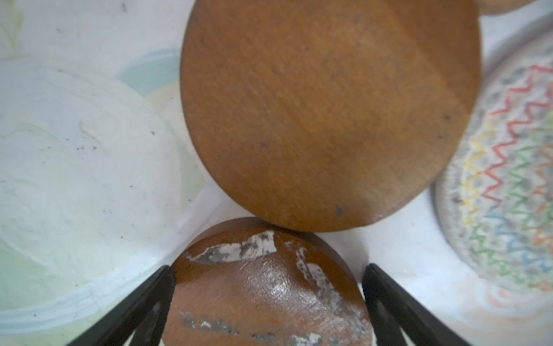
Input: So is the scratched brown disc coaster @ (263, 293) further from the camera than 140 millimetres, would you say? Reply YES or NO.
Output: NO
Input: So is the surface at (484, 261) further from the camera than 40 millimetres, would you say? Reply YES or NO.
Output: YES
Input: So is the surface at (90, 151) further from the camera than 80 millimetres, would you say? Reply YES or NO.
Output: YES
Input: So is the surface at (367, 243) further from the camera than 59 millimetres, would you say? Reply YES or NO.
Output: YES
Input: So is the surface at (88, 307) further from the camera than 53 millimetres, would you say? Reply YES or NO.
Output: YES
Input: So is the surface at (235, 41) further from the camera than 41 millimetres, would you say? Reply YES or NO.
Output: YES
